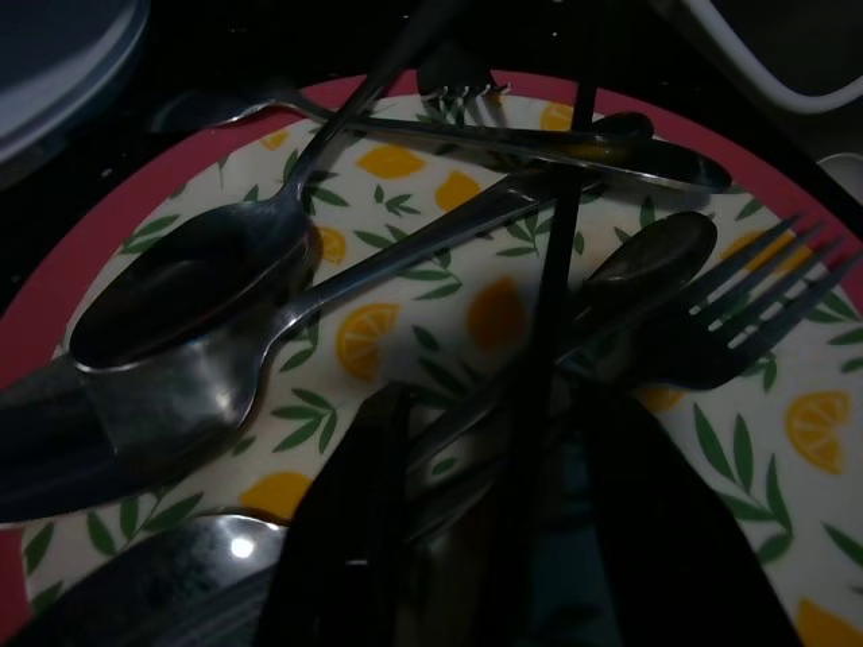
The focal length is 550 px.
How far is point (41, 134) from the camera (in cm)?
16.3
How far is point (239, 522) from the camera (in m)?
0.10
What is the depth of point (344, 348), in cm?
12.6
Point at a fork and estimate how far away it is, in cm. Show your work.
Position in the image: (696, 343)
Edge pixels: (704, 275), (766, 352)
Apparent size = √((766 − 704)² + (352 − 275)²) = 99 px
True size ≈ 2.2 cm
Depth = focal length × true size ÷ apparent size = 550 × 2.2 ÷ 99 = 12.2 cm
